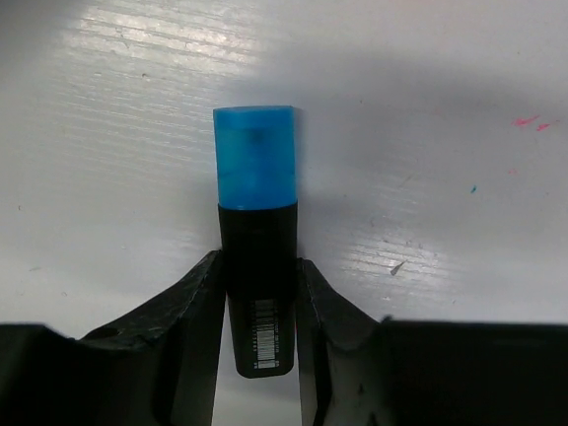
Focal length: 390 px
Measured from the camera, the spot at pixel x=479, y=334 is 1.3 inches away.
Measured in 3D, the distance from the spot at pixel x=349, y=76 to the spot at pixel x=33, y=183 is 4.7 inches.
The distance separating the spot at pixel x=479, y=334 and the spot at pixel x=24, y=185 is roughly 6.1 inches.
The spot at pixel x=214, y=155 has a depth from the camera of 5.4 inches.
